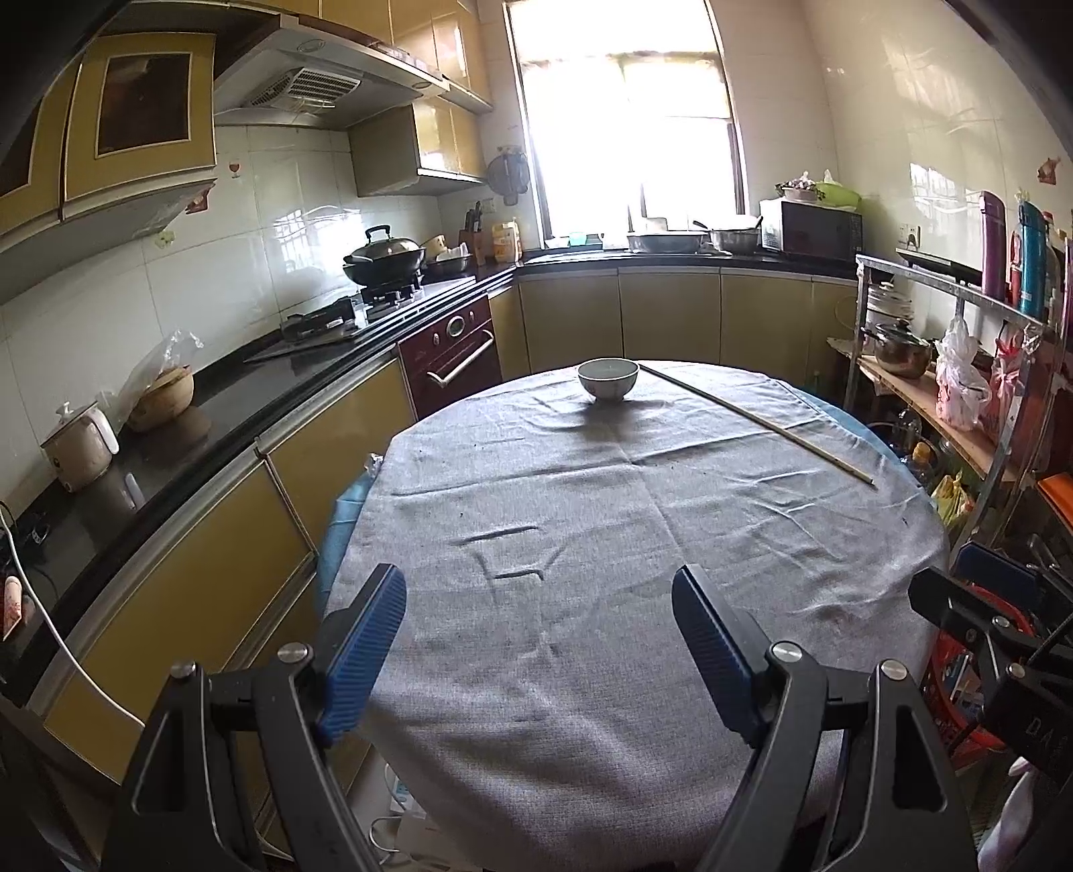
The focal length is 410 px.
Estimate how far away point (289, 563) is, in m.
0.570
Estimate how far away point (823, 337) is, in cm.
139.7
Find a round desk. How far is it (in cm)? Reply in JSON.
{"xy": [603, 537], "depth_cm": 45.1}
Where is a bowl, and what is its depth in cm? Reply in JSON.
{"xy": [607, 377], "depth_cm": 75.4}
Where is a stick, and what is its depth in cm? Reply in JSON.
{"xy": [758, 420], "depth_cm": 61.8}
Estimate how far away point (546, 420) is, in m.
0.713
